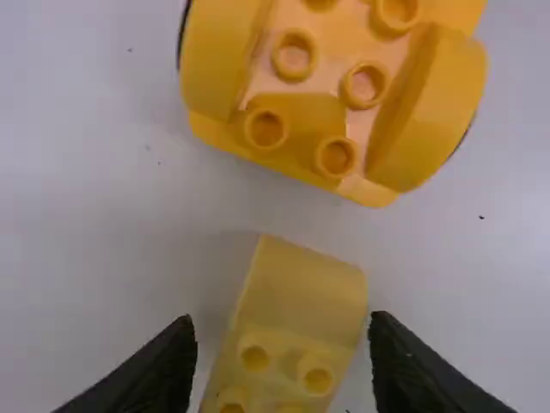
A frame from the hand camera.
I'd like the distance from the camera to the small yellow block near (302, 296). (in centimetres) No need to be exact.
9 centimetres
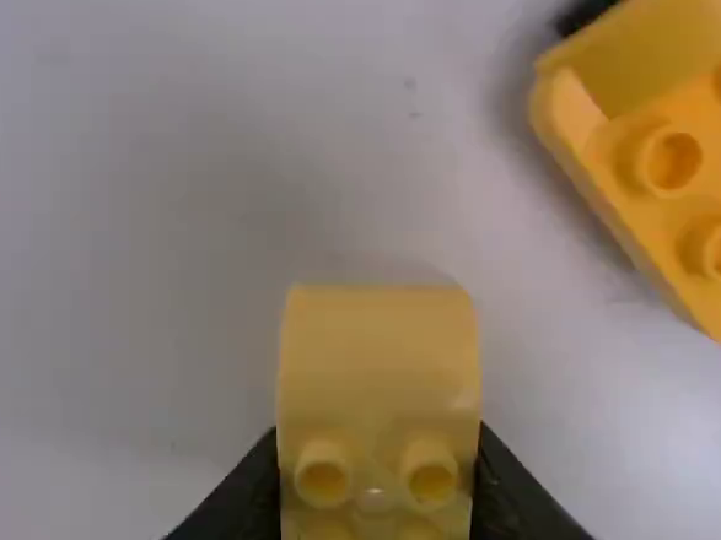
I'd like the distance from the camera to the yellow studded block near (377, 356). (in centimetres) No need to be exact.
7 centimetres
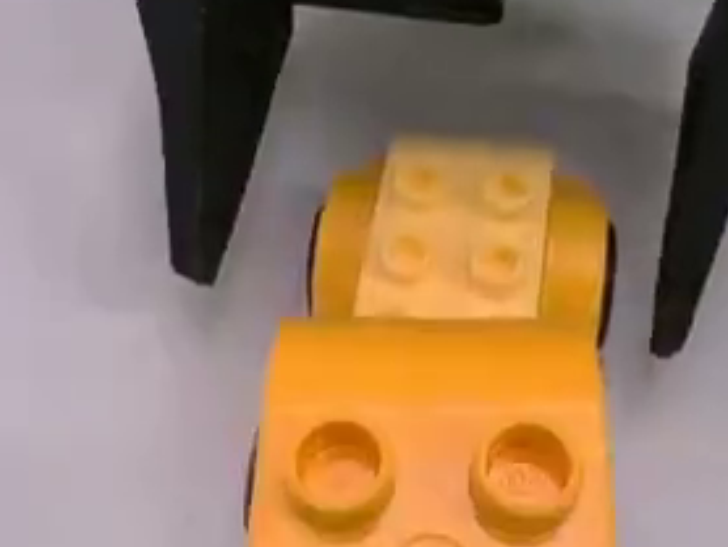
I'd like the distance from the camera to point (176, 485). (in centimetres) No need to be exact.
20 centimetres
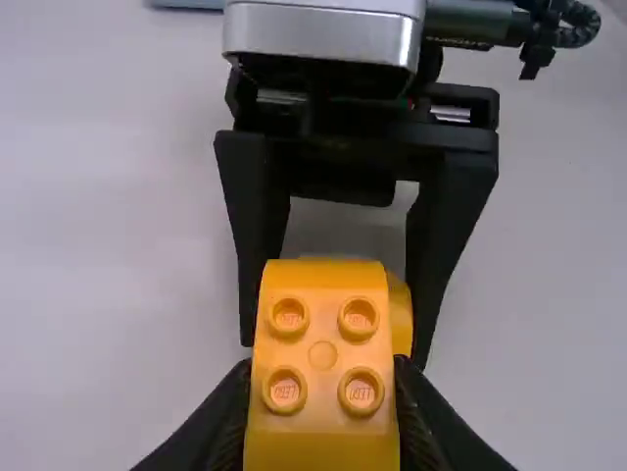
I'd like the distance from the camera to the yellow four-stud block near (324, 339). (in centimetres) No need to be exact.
9 centimetres
